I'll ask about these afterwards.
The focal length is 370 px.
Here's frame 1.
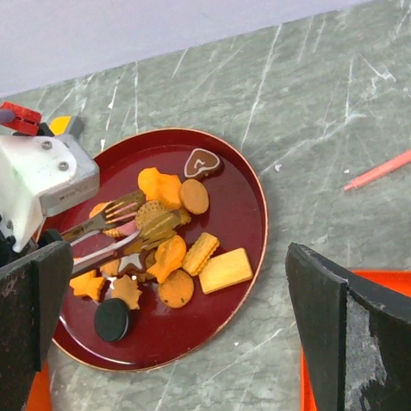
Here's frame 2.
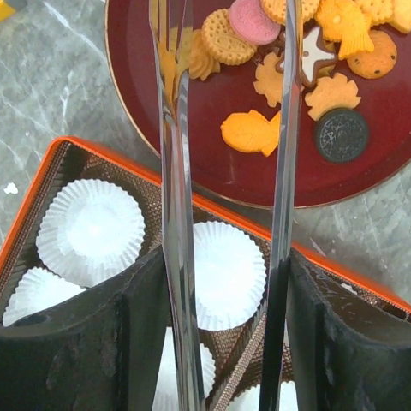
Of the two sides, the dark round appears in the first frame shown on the left.
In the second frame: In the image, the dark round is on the right.
